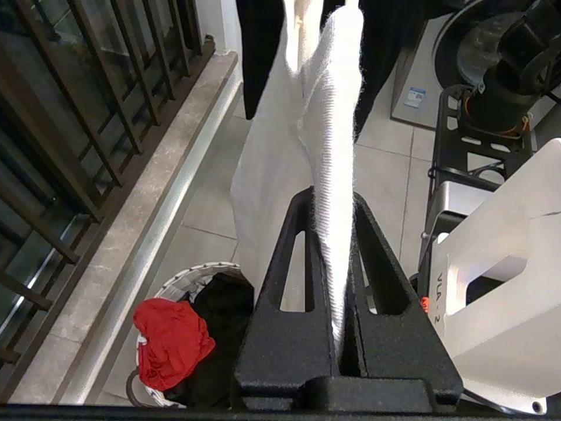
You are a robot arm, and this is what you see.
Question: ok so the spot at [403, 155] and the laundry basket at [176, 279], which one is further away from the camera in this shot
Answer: The spot at [403, 155]

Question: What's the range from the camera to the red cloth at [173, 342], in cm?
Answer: 87.8 centimeters

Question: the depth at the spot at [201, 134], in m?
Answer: 1.527 meters

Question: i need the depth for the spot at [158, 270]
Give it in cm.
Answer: 135.8 centimeters

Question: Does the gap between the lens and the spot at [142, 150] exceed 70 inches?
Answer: No

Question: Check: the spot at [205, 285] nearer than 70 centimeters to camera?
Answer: No

